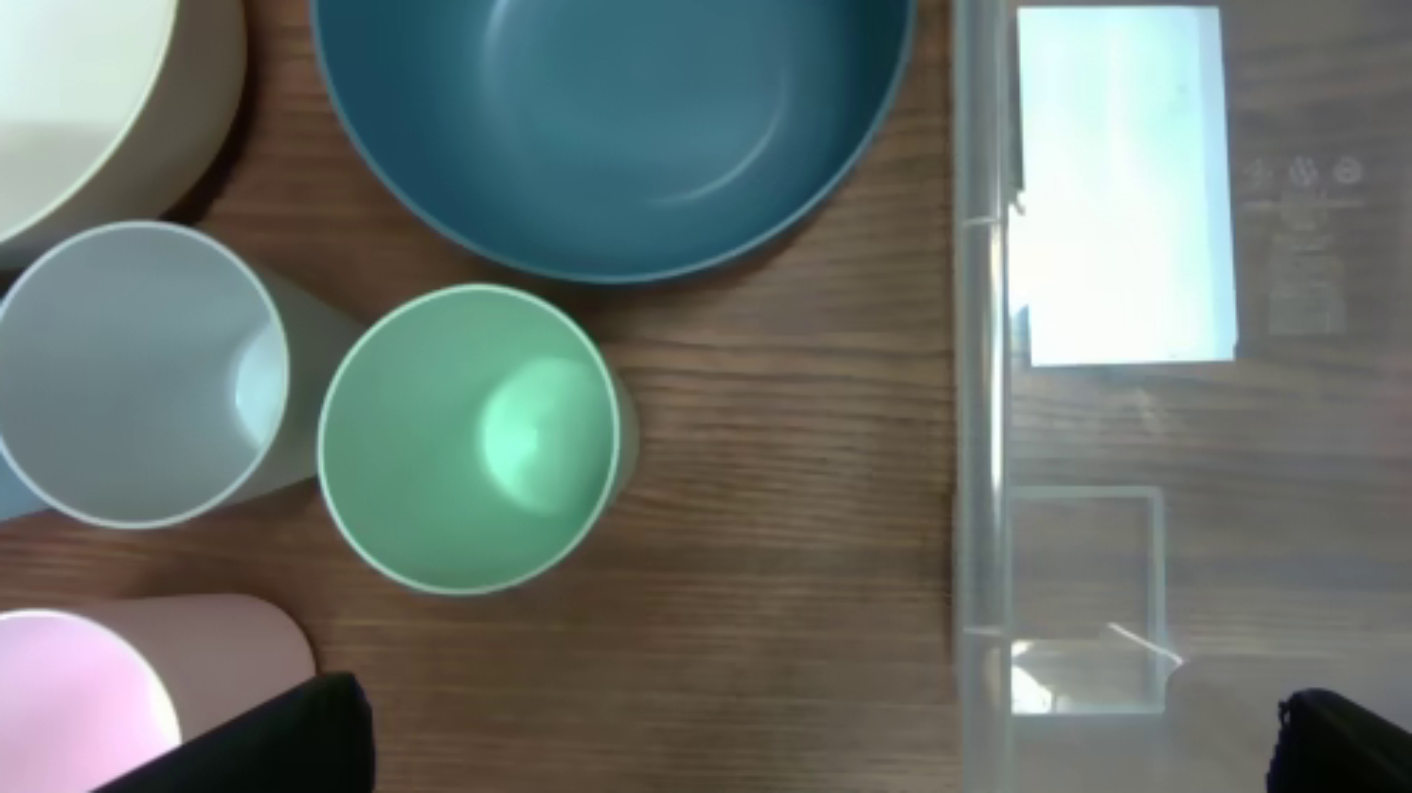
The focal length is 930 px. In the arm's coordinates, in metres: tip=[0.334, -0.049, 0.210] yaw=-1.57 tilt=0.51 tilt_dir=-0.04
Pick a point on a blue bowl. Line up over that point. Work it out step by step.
Blue bowl: at (612, 66)
Going straight down, the gripper lands at: (813, 532)
Offset right in the image ≈ -0.072 m
Offset up in the image ≈ 0.159 m
Image right, in the arm's axes = (cos(yaw), sin(yaw)) = (cos(-1.57), sin(-1.57)) = (0.001, -1.000)
Image up, in the arm's axes = (-sin(yaw), cos(yaw)) = (1.000, 0.001)
Move = offset right × image right + offset up × image up = -0.072 × (0.001, -1.000) + 0.159 × (1.000, 0.001) = (0.159, 0.072) m
Goal = tip + move = (0.334, -0.049) + (0.159, 0.072) = (0.493, 0.023) m
Length of the move = √(0.159² + 0.072²) = 0.175 m
Lined up before the move (within 0.02 m)? 0.175 ≥ 0.02, so no
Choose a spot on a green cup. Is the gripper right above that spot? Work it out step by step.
Green cup: at (470, 436)
Going straight down, the gripper lands at: (813, 532)
Offset right in the image ≈ -0.113 m
Offset up in the image ≈ 0.031 m
Image right, in the arm's axes = (cos(yaw), sin(yaw)) = (cos(-1.57), sin(-1.57)) = (0.001, -1.000)
Image up, in the arm's axes = (-sin(yaw), cos(yaw)) = (1.000, 0.001)
Move = offset right × image right + offset up × image up = -0.113 × (0.001, -1.000) + 0.031 × (1.000, 0.001) = (0.031, 0.113) m
Goal = tip + move = (0.334, -0.049) + (0.031, 0.113) = (0.365, 0.064) m
Length of the move = √(0.031² + 0.113²) = 0.117 m
Lined up (within 0.02 m)? 0.117 ≥ 0.02, so no
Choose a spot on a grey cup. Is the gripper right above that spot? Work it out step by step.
Grey cup: at (143, 370)
Going straight down, the gripper lands at: (813, 532)
Offset right in the image ≈ -0.203 m
Offset up in the image ≈ 0.049 m
Image right, in the arm's axes = (cos(yaw), sin(yaw)) = (cos(-1.57), sin(-1.57)) = (0.001, -1.000)
Image up, in the arm's axes = (-sin(yaw), cos(yaw)) = (1.000, 0.001)
Move = offset right × image right + offset up × image up = -0.203 × (0.001, -1.000) + 0.049 × (1.000, 0.001) = (0.049, 0.203) m
Goal = tip + move = (0.334, -0.049) + (0.049, 0.203) = (0.383, 0.154) m
Length of the move = √(0.049² + 0.203²) = 0.209 m
Lined up (within 0.02 m)? 0.209 ≥ 0.02, so no
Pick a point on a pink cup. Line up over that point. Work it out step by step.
Pink cup: at (61, 717)
Going straight down, the gripper lands at: (813, 532)
Offset right in the image ≈ -0.222 m
Offset up in the image ≈ -0.053 m
Image right, in the arm's axes = (cos(yaw), sin(yaw)) = (cos(-1.57), sin(-1.57)) = (0.001, -1.000)
Image up, in the arm's axes = (-sin(yaw), cos(yaw)) = (1.000, 0.001)
Move = offset right × image right + offset up × image up = -0.222 × (0.001, -1.000) + (-0.053) × (1.000, 0.001) = (-0.053, 0.222) m
Goal = tip + move = (0.334, -0.049) + (-0.053, 0.222) = (0.281, 0.173) m
Length of the move = √((-0.053)² + 0.222²) = 0.228 m
Lined up before the move (within 0.02 m)? 0.228 ≥ 0.02, so no
